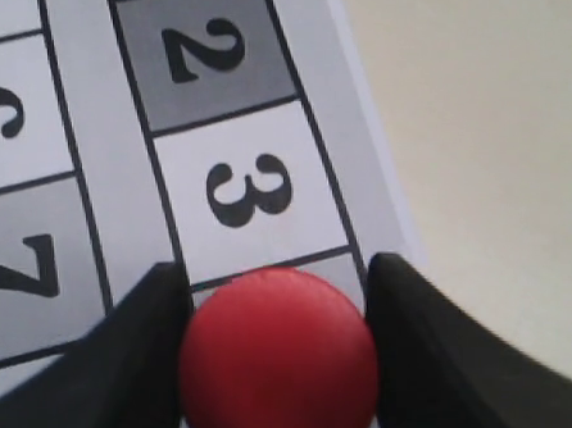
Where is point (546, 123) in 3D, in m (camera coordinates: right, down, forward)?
(0.073, -0.026, 0.180)

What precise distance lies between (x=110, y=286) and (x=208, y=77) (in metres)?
0.065

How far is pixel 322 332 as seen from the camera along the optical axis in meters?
0.108

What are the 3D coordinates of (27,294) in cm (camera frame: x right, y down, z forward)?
(-6.9, 2.1, 16.8)

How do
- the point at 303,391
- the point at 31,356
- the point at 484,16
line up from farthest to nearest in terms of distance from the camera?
the point at 484,16 → the point at 31,356 → the point at 303,391

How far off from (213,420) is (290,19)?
0.121m

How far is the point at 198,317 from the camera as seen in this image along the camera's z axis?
10.9 centimetres

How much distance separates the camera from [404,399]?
98 millimetres

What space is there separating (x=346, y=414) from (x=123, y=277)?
0.271ft

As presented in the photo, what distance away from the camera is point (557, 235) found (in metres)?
0.174

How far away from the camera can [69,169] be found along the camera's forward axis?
0.175 metres

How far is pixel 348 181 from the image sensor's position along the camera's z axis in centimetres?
17.5

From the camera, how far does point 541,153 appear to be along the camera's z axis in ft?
0.586

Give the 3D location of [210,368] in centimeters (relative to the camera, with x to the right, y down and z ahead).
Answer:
(-1.2, 2.5, 10.7)

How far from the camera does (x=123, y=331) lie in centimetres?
9.0

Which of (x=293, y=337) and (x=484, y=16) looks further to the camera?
(x=484, y=16)

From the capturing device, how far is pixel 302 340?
10.8 centimetres

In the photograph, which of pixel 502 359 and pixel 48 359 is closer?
pixel 502 359

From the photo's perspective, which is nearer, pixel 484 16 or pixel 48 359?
pixel 48 359

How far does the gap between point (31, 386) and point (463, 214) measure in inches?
5.01

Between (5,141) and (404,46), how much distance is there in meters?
0.119

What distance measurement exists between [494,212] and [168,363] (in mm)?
107

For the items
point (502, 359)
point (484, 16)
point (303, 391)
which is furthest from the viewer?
point (484, 16)
